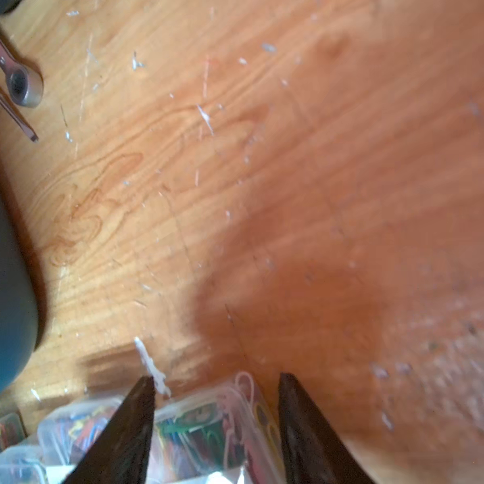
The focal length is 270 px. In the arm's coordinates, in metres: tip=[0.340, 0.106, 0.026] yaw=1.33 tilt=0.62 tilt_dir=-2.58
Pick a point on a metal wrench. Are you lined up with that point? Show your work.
Metal wrench: pixel (23, 79)
Going straight down, the gripper lands at: (235, 372)
Error right in the picture ≈ -0.119 m
Error up in the picture ≈ 0.124 m
Picture right, in the arm's axes = (cos(yaw), sin(yaw)) = (cos(1.33), sin(1.33)) = (0.238, 0.971)
Picture up, in the arm's axes = (-sin(yaw), cos(yaw)) = (-0.971, 0.238)
Move = error right · picture right + error up · picture up = -0.119 · (0.238, 0.971) + 0.124 · (-0.971, 0.238) = (-0.149, -0.086) m
Target = tip + move = (0.340, 0.106) + (-0.149, -0.086) = (0.191, 0.020) m
Length of the move = √((-0.149)² + (-0.086)²) = 0.172 m
Lined up (within 0.02 m)? 0.172 ≥ 0.02, so no
